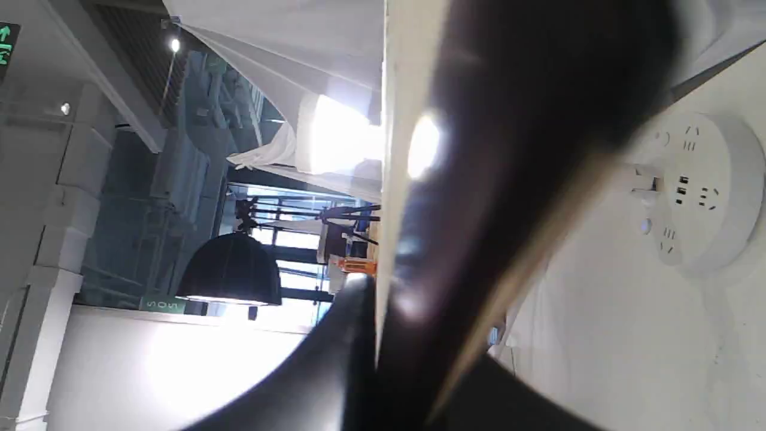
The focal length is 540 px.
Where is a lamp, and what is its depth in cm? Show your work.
Position in the image: (232, 270)
Edge pixels: (188, 264), (278, 271)
Size in the image = √((278 - 188)² + (271 - 264)²) = 90 px
True size ≈ 70.1 cm
Distance from the camera = focal length · true size / size in the image = 540 · 70.1 / 90 = 420.6 cm
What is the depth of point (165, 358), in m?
4.507
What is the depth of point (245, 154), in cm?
313.7
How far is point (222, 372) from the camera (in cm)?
447.0
